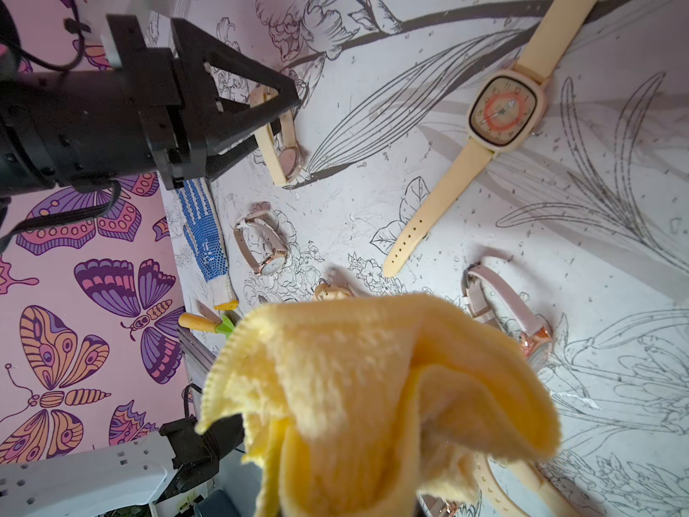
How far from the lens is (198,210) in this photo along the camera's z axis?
1.452ft

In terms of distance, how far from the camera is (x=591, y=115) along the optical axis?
0.13 m

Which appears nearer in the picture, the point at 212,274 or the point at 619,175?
the point at 619,175

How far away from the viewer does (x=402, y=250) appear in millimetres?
209

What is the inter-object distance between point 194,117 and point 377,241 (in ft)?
0.47

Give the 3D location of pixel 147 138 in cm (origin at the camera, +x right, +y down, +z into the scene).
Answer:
(-10.8, -6.2, 16.1)

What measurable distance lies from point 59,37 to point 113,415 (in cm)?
69.1

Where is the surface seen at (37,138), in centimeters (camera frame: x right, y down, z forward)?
(-15.8, -5.7, 15.1)

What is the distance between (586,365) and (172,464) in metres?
0.50

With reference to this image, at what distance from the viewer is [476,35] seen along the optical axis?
15.2cm

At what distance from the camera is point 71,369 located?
0.58 meters

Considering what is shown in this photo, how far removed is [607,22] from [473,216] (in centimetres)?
9.5

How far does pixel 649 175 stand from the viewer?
12.3cm

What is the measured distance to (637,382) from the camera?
0.14 metres

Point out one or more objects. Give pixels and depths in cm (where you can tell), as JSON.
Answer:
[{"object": "square-faced cream watch", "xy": [505, 112], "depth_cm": 14.6}, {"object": "dial", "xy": [288, 158], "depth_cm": 27.1}, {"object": "yellow cloth", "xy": [371, 380]}]

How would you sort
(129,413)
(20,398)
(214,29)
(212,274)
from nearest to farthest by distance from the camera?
(214,29), (212,274), (20,398), (129,413)

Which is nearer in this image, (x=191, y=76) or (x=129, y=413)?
(x=191, y=76)

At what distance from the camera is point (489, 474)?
18.5 centimetres
